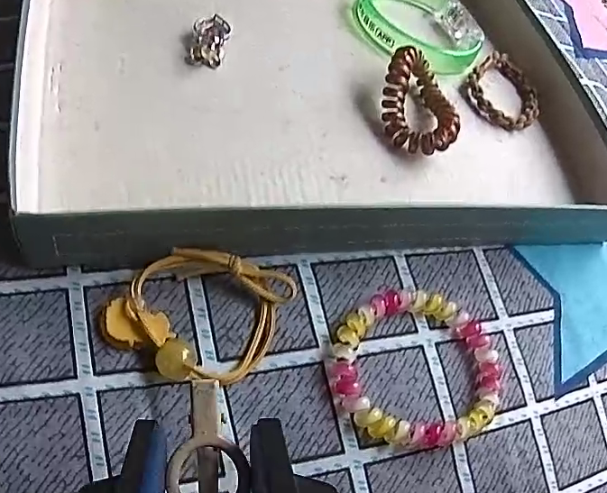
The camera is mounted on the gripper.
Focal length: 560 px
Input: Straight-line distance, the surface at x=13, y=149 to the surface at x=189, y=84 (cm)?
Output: Approximately 9.7 cm.
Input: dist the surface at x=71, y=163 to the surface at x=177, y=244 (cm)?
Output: 6.2 cm or so.
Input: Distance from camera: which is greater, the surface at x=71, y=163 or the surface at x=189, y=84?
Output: My answer is the surface at x=189, y=84.
